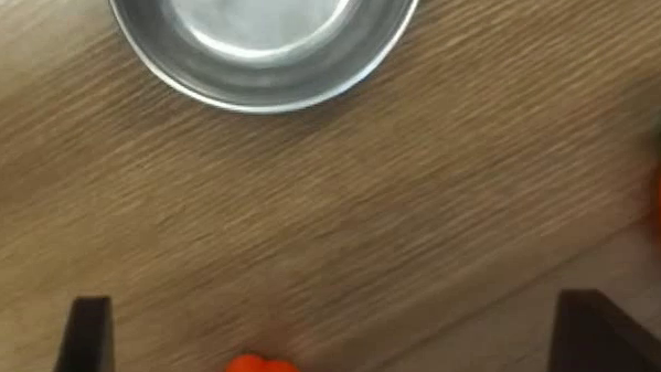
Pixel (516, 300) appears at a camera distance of 38 cm.
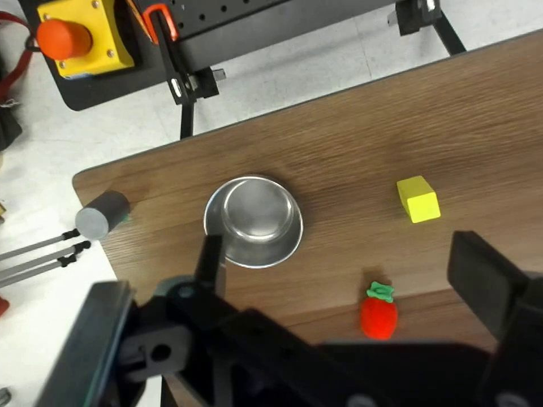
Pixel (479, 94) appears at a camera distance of 46 cm.
